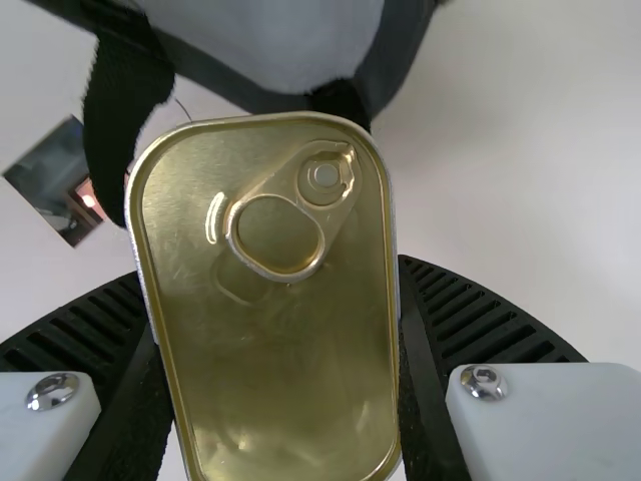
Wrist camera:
From this vantage point, how far off is pixel x=441, y=152? No need to be exact.
around 11 in
Could you work out the distance between pixel x=197, y=335 and pixel x=441, y=152? No need to be exact.
around 9 in
How far does the camera sit from pixel x=268, y=400? No need to be exact.
around 4 in
Which one's nearer, pixel x=341, y=207 or pixel x=616, y=15?
pixel x=341, y=207
Distance of pixel x=585, y=265 from the lens? No need to be exact.
around 11 in
If I'm looking through this camera, how far away is pixel x=197, y=335? No need to be exact.
around 3 in
Give an estimate of the distance between pixel x=585, y=265 and pixel x=616, y=15. No need to be exact.
around 8 in
